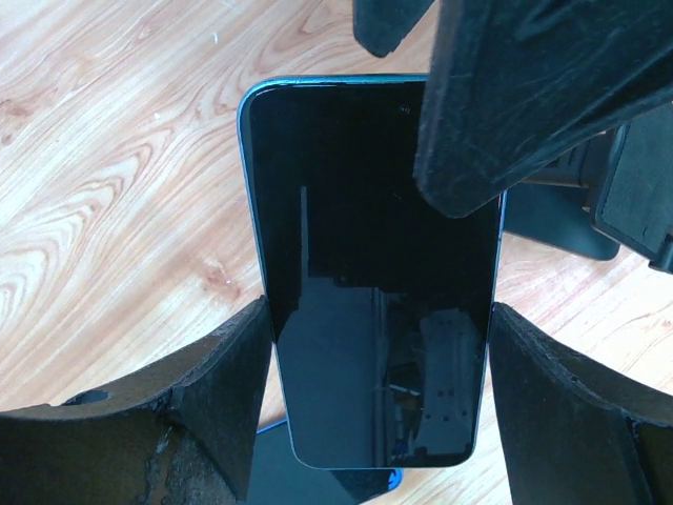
In this image, which is closer: point [494, 108] or point [300, 214]? Tell me briefly.
Point [494, 108] is closest.

please estimate depth for the phone at [353, 242]
Tell me briefly.
Roughly 0.130 meters.

Tell which is farther away: point [310, 391] or point [7, 267]. Tell me briefly.
Farther: point [7, 267]

How far off is point [476, 450] from whoever took this picture? Tell me briefly.
0.289 meters from the camera.

Please tell me the depth of point [159, 106] as seen from the camera. Tell me briefly.
The depth is 0.315 meters.

What distance is there between the phone at [353, 242] and point [494, 108]? Tell me briefly.
Straight line: 0.067 meters.

What's the depth to point [6, 330]? Tell me briefly.
It's 0.329 meters away.

